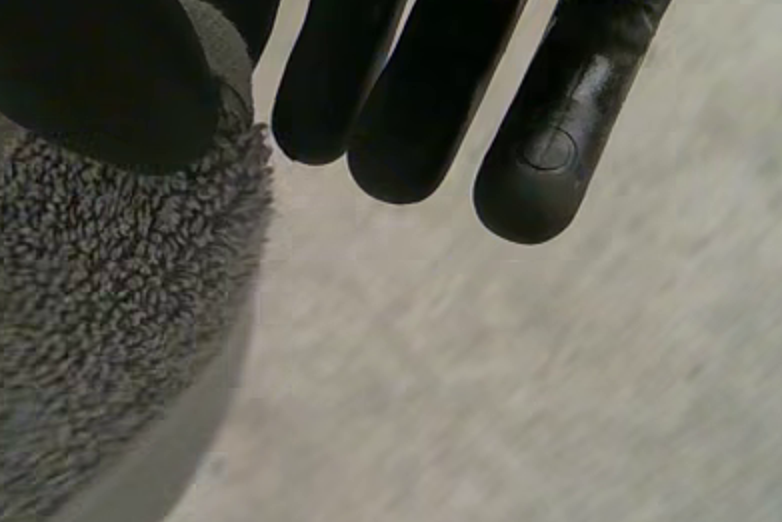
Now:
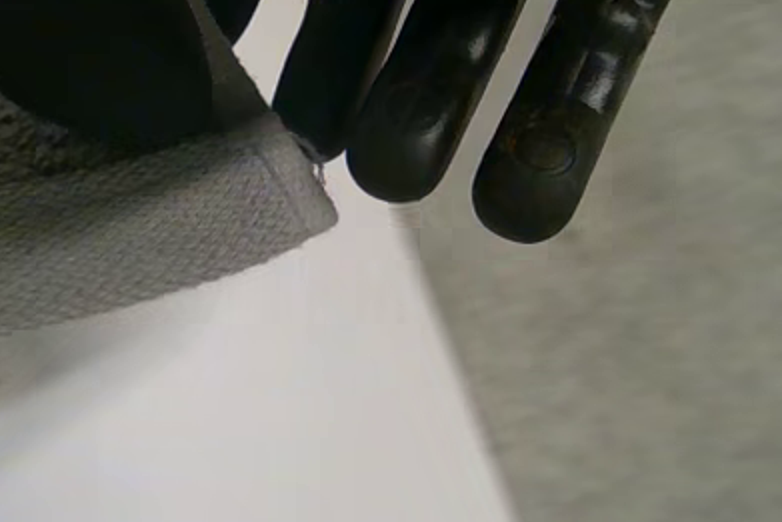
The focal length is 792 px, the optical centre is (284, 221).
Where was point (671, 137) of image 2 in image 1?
[257, 376]
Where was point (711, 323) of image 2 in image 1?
[332, 501]
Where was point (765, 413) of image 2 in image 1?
out of view
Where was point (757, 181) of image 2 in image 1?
[320, 391]
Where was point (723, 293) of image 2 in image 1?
[331, 477]
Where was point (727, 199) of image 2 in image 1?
[308, 409]
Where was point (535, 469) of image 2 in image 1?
out of view
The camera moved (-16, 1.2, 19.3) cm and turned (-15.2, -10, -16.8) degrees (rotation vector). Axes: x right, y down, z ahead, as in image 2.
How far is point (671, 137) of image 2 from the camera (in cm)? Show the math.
Same point in image 1: (257, 376)
Lens distortion: small
With the camera's turn undone = (257, 376) rotated by (15.2, 10, 16.8) degrees = (381, 173)
Shift in x = 381 - 671 = -290 px
Pixels from centre = 381 - 284 = 97 px
Depth = (focal length · move right - pixels from centre · move ahead) / shift = (792 · (-16) - 97 · 19.3) / (-290) = (-12672 - 1872.1) / (-290) = -14544.1 / (-290) = 50.2 cm
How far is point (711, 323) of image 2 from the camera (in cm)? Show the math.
Same point in image 1: (332, 501)
Lens distortion: small
With the camera's turn undone = (332, 501) rotated by (15.2, 10, 16.8) degrees = (415, 307)
Shift in x = 415 - 711 = -296 px
Pixels from centre = 415 - 284 = 131 px
Depth = (focal length · move right - pixels from centre · move ahead) / shift = (792 · (-16) - 131 · 19.3) / (-296) = (-12672 - 2528.3) / (-296) = -15200.3 / (-296) = 51.4 cm
